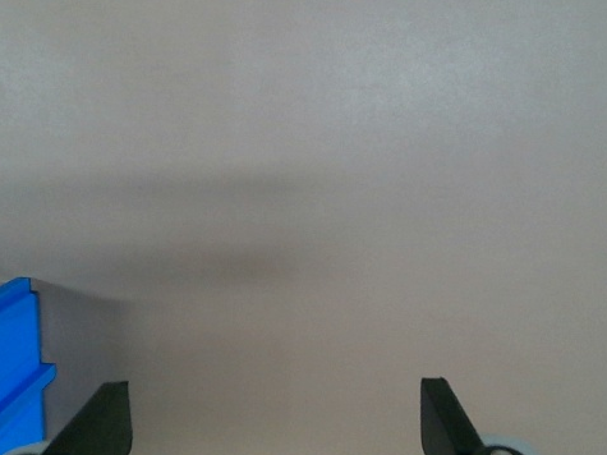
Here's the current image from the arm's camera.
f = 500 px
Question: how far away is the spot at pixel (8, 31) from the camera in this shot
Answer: The camera is 56 cm from the spot at pixel (8, 31).

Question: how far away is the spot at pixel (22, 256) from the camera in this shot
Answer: The camera is 62 cm from the spot at pixel (22, 256).

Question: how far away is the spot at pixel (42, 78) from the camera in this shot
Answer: The camera is 57 cm from the spot at pixel (42, 78).

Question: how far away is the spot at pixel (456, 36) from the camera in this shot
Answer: The camera is 53 cm from the spot at pixel (456, 36).

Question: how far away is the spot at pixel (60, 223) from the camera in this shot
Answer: The camera is 60 cm from the spot at pixel (60, 223).

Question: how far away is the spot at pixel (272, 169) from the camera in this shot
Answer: The camera is 57 cm from the spot at pixel (272, 169).

